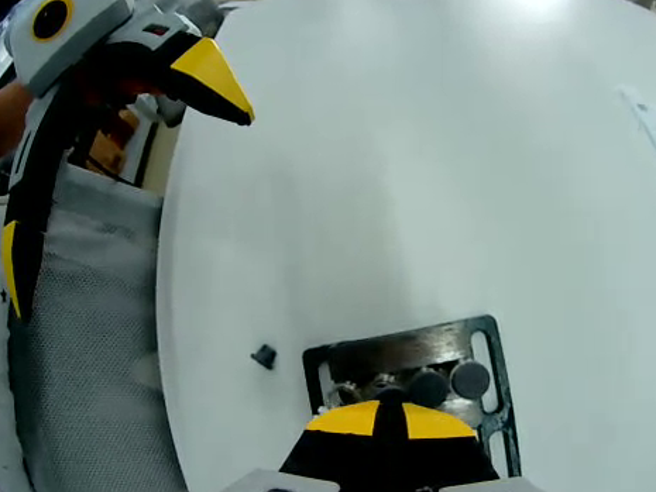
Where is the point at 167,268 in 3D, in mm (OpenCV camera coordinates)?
(-166, 20, 275)

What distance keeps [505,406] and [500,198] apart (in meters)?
0.160

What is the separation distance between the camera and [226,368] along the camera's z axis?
0.736 ft

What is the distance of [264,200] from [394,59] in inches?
8.45

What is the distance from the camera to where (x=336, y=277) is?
22.3 centimetres

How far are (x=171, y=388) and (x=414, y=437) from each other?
250mm

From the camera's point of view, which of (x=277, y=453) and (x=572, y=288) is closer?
(x=572, y=288)

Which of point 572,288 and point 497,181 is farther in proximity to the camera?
point 497,181

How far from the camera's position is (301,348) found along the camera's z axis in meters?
0.213

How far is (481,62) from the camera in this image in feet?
0.858

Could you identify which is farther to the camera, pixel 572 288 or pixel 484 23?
pixel 484 23

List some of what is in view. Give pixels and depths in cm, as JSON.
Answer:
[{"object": "vise", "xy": [340, 361], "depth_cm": 16.0}]

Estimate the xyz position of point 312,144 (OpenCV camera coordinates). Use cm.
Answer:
(-1.7, -9.5, 27.2)

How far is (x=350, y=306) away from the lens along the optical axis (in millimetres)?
213

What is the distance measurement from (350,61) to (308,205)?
0.194m

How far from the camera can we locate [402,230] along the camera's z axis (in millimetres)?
221

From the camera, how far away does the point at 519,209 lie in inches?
7.91

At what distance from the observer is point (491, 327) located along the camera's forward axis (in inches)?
6.93
